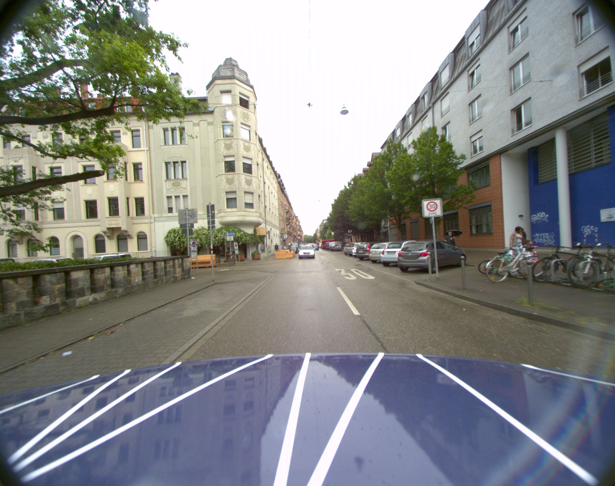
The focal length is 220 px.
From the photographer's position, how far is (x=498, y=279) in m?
6.60

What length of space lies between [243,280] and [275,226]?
29596 mm

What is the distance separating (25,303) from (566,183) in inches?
864

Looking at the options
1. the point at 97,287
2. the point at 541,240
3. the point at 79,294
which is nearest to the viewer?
the point at 79,294

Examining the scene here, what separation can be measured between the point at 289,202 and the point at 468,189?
187 feet

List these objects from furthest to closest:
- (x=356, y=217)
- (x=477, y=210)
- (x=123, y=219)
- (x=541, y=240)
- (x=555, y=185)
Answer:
(x=356, y=217) > (x=123, y=219) > (x=477, y=210) > (x=541, y=240) > (x=555, y=185)

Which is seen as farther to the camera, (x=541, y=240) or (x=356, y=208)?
(x=356, y=208)

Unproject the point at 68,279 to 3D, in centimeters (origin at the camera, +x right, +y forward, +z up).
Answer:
(-600, 540, -85)

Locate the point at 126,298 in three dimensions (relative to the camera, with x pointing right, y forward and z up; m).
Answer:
(-5.92, 7.01, -1.73)

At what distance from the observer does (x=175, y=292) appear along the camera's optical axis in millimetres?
7800

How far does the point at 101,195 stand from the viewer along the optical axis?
2184cm

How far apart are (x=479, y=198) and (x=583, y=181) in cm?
612

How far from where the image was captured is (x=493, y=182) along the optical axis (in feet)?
52.8

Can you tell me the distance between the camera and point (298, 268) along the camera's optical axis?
15206 millimetres

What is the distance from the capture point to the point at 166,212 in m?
22.7

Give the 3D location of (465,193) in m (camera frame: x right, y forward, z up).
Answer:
(11.31, 15.54, 3.74)

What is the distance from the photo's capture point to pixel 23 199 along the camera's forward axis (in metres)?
8.34

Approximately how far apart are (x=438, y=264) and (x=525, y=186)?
12.5 meters

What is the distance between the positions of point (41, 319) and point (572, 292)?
40.9ft

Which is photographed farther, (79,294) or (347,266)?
(347,266)

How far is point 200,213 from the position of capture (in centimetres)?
2257

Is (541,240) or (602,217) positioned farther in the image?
(541,240)

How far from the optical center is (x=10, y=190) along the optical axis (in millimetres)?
7742
